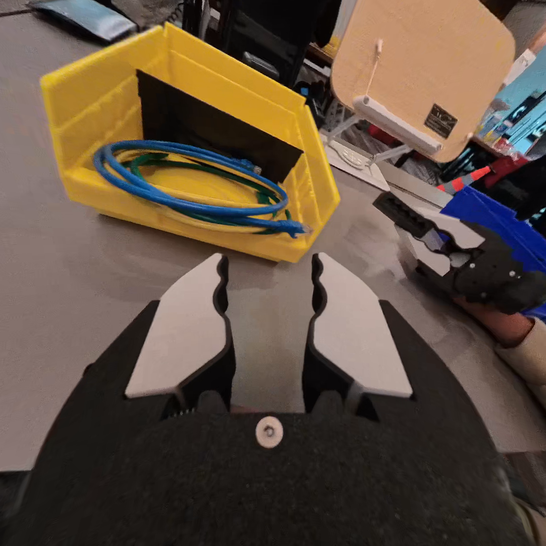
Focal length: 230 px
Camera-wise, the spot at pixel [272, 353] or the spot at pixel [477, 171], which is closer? The spot at pixel [272, 353]
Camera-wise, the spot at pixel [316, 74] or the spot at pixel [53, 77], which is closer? The spot at pixel [53, 77]
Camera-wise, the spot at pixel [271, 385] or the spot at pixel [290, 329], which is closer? The spot at pixel [271, 385]
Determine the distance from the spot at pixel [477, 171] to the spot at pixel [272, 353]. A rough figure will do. 241 cm
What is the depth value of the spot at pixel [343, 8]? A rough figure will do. 406 cm
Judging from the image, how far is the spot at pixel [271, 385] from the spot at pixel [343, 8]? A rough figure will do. 628 cm
